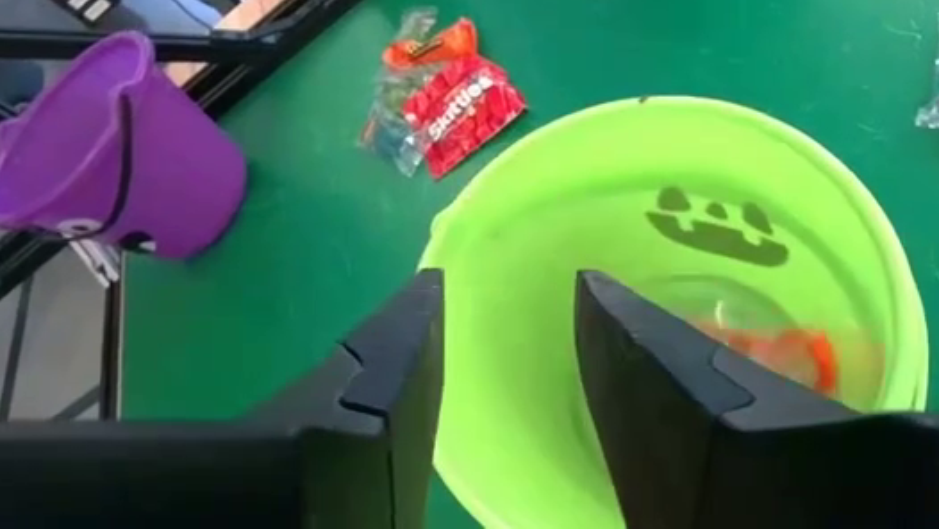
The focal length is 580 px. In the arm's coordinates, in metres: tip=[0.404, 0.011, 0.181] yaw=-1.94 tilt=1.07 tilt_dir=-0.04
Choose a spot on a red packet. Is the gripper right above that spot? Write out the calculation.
Red packet: pixel (468, 102)
Where the gripper would land: (720, 474)
Offset right in the image ~ -0.105 m
Offset up in the image ~ 0.240 m
Image right, in the arm's axes = (cos(yaw), sin(yaw)) = (cos(-1.94), sin(-1.94)) = (-0.361, -0.933)
Image up, in the arm's axes = (-sin(yaw), cos(yaw)) = (0.933, -0.361)
Move = offset right * image right + offset up * image up = -0.105 * (-0.361, -0.933) + 0.240 * (0.933, -0.361) = (0.262, 0.011) m
New position = tip + move = (0.404, 0.011) + (0.262, 0.011) = (0.666, 0.022) m
Distance to move = sqrt(0.262**2 + 0.011**2) = 0.262 m
Lined up (within 0.02 m)? 0.262 >= 0.02, so no
